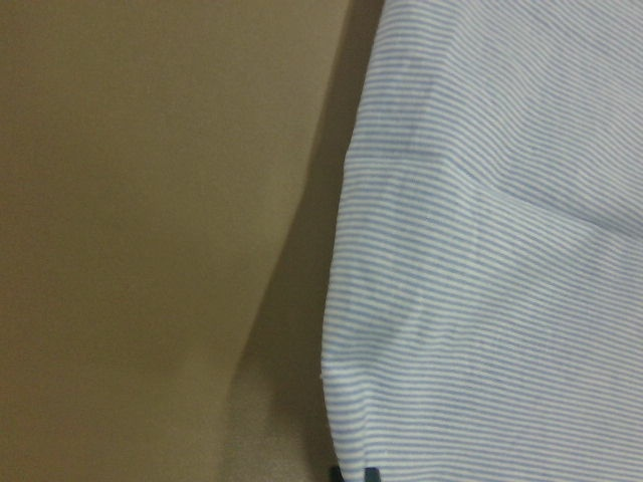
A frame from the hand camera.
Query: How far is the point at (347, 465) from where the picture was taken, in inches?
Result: 5.8in.
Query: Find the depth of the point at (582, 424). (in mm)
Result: 189mm.
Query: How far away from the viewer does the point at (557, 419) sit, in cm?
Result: 18.5cm.
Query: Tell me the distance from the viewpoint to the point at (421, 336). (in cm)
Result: 16.0cm.
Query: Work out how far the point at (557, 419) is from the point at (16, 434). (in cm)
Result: 19.1cm.
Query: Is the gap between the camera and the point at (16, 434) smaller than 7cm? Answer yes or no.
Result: No.
